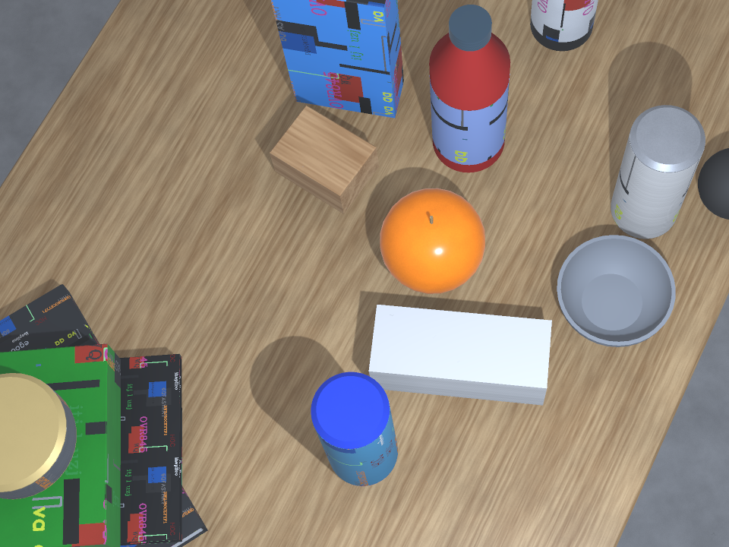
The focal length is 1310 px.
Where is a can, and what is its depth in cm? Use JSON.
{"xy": [355, 428], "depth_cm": 87.1}
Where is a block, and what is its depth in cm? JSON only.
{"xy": [325, 159], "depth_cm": 104.7}
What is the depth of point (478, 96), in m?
0.955
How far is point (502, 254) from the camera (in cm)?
104.9
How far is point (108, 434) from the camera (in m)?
0.951
